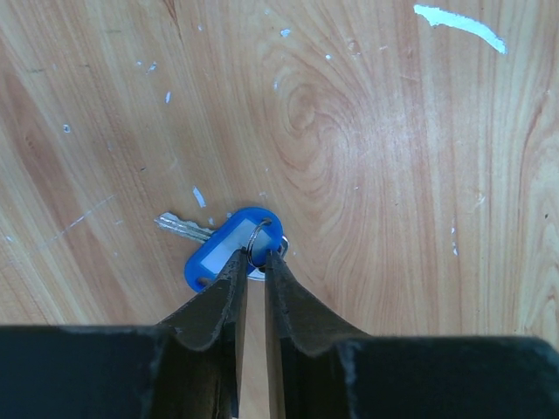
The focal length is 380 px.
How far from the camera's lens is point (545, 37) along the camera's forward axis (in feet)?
0.413

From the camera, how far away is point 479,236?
0.501ft

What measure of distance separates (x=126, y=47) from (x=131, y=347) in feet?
0.395

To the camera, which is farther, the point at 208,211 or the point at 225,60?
the point at 208,211

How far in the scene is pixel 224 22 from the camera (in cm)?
12.2

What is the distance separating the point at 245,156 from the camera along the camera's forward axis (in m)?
0.139

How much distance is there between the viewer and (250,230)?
147 mm

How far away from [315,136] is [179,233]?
6.6 cm

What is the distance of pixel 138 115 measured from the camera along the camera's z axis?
0.133 m

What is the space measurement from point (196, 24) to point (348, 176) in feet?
0.245

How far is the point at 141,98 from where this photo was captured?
0.429 ft

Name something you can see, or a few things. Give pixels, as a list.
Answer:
- blue-tagged key (224, 253)

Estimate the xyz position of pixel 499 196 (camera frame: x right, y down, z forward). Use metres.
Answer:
(0.083, -0.005, 0.146)

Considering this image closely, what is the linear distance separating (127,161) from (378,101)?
9.3 centimetres

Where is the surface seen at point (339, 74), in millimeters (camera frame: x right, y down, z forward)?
(20, -46, 129)

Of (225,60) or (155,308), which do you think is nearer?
(225,60)

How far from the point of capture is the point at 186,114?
13.3 centimetres

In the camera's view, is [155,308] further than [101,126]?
Yes
